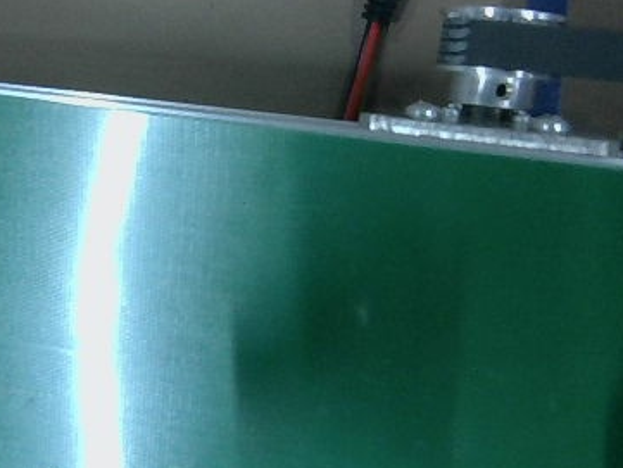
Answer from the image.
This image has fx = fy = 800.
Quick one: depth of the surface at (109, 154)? Roughly 6.8 inches.
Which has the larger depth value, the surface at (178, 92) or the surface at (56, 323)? The surface at (178, 92), I'd say.
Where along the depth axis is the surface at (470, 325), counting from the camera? Somewhere near 6.5 inches.
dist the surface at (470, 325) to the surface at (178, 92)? I get 4.7 inches.
